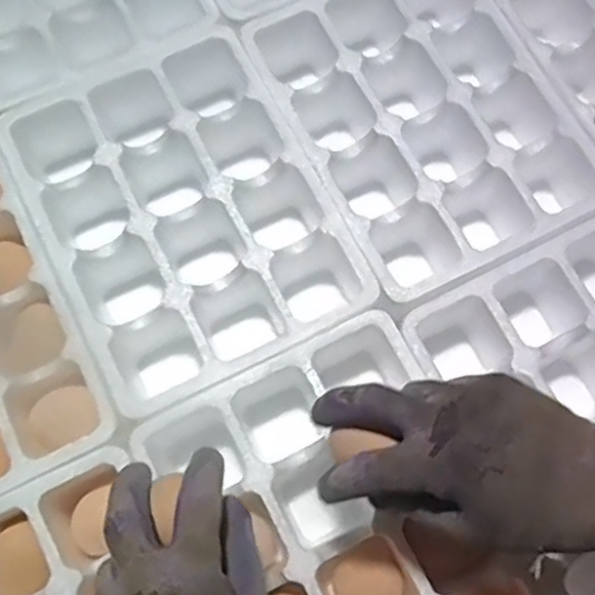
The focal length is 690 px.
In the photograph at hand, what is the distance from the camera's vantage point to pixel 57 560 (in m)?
0.41

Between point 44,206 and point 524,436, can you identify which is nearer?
point 524,436

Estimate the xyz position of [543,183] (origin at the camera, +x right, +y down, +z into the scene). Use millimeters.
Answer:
(192, -89, 537)

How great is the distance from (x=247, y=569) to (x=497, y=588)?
0.552 ft

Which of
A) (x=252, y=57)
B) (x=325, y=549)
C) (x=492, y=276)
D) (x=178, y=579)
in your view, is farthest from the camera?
(x=252, y=57)

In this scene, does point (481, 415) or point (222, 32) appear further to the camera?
point (222, 32)

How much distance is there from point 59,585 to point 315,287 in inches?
10.26

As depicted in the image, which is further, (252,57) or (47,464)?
(252,57)

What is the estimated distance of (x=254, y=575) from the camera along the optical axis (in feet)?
1.10

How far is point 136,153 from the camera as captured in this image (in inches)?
19.66

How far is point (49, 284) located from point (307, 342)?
0.17m

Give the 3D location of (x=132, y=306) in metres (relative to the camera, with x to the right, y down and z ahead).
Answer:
(-0.123, 0.007, 0.520)

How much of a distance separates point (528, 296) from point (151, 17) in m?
0.35

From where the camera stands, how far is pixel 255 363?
17.50 inches

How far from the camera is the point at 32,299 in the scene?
0.46 meters

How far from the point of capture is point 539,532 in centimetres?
30.2

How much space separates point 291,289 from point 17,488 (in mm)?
226

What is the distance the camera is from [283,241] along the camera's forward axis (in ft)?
1.79

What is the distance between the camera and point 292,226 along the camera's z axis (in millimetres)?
543

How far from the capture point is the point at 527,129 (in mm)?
550

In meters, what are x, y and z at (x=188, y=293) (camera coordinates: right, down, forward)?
(-0.071, -0.003, 0.456)

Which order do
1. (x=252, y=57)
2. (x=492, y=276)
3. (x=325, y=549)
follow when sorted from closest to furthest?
(x=325, y=549)
(x=492, y=276)
(x=252, y=57)

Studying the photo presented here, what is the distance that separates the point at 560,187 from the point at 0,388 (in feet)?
1.39
